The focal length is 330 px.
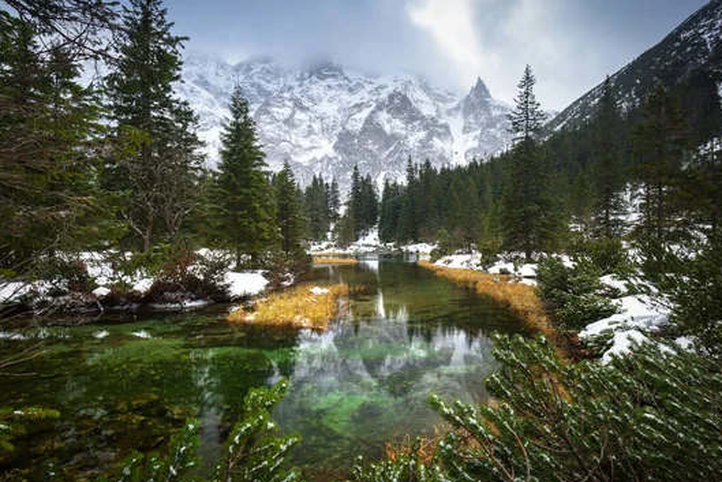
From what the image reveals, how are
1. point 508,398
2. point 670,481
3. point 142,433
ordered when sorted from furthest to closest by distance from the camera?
1. point 142,433
2. point 508,398
3. point 670,481

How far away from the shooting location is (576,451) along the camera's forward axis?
6.04 ft

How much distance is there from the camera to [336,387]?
862 cm

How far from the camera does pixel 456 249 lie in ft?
197

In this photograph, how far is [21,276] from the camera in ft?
9.81

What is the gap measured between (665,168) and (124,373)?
102 ft

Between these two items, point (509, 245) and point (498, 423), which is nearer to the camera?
point (498, 423)

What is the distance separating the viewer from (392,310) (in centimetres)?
1751

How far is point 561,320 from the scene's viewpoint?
11899 mm

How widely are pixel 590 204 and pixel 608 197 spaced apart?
18.0 metres

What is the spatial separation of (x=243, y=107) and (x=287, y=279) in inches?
602

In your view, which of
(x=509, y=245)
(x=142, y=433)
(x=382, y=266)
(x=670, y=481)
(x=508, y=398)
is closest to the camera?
(x=670, y=481)

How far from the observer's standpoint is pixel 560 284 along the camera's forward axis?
14.7 metres

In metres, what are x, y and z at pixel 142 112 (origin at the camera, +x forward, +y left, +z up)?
(20.49, 13.80, 8.04)

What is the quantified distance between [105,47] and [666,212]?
31.7m

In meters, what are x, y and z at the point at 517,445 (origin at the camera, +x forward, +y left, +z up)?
(2.00, -0.93, -1.22)

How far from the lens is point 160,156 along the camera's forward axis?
20.5m

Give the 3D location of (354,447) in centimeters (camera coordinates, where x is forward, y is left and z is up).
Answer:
(602, 14, -380)

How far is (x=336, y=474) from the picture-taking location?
520cm

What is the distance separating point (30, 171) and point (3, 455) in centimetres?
457

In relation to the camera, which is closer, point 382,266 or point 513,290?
point 513,290

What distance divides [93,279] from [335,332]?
377 inches

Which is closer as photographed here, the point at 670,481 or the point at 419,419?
the point at 670,481
